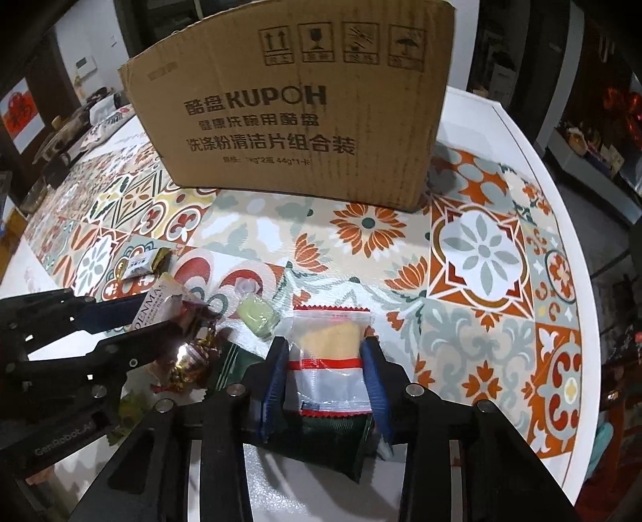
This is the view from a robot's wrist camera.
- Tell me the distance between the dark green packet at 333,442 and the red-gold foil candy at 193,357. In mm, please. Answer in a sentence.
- Taking depth into account, the dark green packet at 333,442 and the red-gold foil candy at 193,357 are 85 millimeters apart.
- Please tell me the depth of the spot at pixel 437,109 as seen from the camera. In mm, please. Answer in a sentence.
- The photo places the spot at pixel 437,109 at a depth of 96 millimeters.
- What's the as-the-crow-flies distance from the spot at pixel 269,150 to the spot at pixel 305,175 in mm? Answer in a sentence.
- The real-world distance between the spot at pixel 269,150 and the spot at pixel 305,175 is approximately 32 millimeters.
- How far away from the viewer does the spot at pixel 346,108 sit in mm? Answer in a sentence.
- The spot at pixel 346,108 is at a depth of 111 millimeters.
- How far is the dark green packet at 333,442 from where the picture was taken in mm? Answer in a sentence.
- The dark green packet at 333,442 is at a depth of 99 millimeters.
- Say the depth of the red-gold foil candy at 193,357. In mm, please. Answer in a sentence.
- Looking through the camera, the red-gold foil candy at 193,357 is about 116 millimeters away.
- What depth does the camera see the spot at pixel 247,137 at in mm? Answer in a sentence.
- In camera coordinates, the spot at pixel 247,137 has a depth of 143 millimeters.
